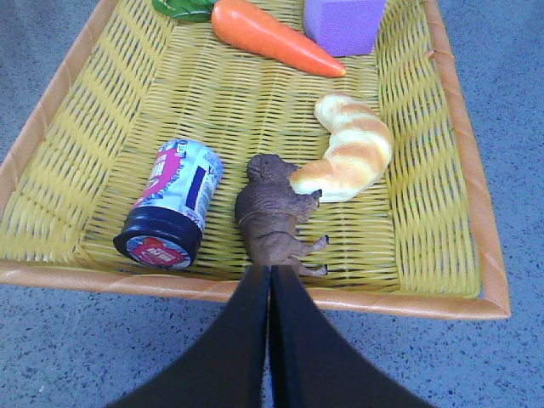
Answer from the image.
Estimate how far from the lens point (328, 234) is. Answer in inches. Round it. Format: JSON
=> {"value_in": 12}
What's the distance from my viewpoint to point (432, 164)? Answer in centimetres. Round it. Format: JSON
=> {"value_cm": 30}
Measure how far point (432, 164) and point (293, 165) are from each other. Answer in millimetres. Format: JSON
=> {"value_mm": 99}
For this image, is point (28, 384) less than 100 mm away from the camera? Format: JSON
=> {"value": false}
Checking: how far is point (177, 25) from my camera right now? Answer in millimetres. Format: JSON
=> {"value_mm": 429}
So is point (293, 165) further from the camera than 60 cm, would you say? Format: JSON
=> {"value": false}
